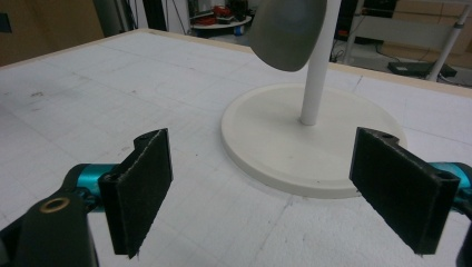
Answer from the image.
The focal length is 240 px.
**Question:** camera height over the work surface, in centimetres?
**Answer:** 17.5 centimetres

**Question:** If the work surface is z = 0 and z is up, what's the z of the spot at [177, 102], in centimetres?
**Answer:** 0.0 centimetres

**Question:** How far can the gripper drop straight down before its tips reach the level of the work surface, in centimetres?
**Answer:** 10.2 centimetres

